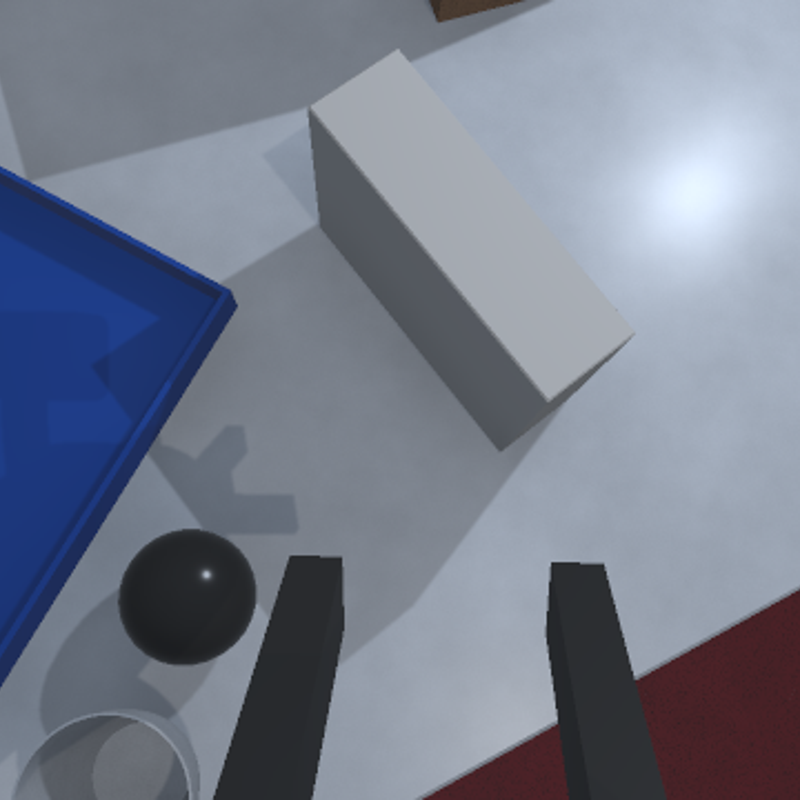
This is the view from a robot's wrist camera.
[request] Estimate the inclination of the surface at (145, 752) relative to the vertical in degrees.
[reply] about 90 degrees
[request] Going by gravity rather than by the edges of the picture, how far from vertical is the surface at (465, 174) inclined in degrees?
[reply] about 90 degrees
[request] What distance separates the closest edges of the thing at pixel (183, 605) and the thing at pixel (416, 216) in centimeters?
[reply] about 12.3 cm
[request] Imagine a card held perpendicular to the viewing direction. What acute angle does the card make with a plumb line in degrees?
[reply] about 77 degrees
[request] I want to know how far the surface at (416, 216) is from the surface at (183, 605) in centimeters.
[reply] about 17.7 cm
